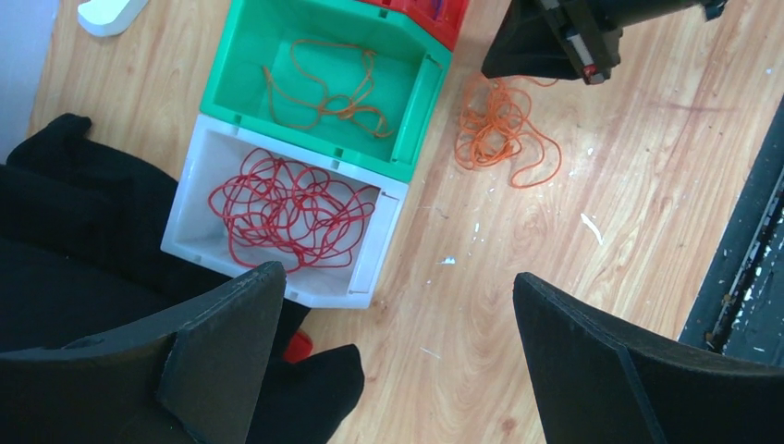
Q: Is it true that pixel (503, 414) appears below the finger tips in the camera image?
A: Yes
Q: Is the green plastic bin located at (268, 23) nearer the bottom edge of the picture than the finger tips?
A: No
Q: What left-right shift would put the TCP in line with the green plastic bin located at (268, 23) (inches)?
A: Left: 4.8 in
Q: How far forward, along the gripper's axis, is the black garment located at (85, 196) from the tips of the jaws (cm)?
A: 16.5 cm
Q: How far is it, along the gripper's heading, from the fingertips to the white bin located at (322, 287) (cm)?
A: 10.0 cm
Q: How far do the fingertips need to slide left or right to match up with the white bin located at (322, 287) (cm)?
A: Left: 6.8 cm
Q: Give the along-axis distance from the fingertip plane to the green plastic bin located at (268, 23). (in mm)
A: 287 mm
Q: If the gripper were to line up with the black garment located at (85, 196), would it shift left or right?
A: Left
